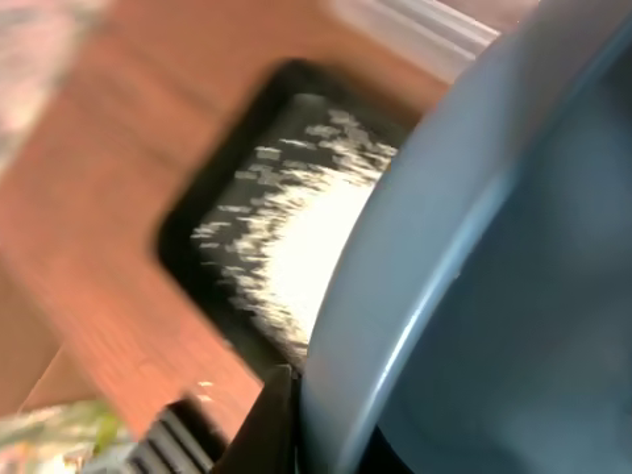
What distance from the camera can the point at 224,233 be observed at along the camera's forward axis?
34.6cm

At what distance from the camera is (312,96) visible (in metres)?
0.335

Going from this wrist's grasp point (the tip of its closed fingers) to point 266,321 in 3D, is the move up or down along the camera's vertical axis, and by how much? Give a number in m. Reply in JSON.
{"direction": "down", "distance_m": 0.030}

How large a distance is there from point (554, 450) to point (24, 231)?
1.666 ft

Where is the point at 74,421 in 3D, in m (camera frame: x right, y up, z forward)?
(-0.501, -0.384, 0.870)

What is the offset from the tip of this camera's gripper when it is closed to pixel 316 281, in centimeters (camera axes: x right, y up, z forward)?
(0.3, 0.2, 21.4)

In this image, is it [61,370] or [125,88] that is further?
[61,370]

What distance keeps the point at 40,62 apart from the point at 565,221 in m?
0.533

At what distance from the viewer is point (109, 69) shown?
1.437ft

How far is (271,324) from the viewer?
317mm

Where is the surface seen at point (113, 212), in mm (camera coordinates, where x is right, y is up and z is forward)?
(-193, 23, 403)

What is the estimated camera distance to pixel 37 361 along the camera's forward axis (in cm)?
69.6

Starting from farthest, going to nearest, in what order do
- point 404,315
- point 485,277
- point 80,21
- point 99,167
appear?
point 80,21, point 99,167, point 485,277, point 404,315

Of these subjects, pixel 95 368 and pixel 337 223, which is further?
pixel 95 368

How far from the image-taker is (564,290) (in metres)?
0.122

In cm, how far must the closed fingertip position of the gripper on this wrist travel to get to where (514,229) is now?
6.2

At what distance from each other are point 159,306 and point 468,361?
1.012 feet

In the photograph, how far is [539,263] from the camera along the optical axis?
113mm

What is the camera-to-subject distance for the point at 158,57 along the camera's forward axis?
412mm

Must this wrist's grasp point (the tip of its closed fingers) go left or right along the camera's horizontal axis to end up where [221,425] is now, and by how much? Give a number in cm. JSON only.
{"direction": "left", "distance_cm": 7.1}

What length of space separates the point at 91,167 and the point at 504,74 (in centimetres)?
44.4

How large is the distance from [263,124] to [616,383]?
0.282m

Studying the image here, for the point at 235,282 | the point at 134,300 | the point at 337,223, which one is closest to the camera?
the point at 337,223

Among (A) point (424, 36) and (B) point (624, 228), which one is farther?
(A) point (424, 36)

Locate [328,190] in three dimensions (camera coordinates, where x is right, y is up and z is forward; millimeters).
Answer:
(9, 34, 317)

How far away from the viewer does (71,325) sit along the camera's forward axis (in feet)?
1.330

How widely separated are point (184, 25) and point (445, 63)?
253mm
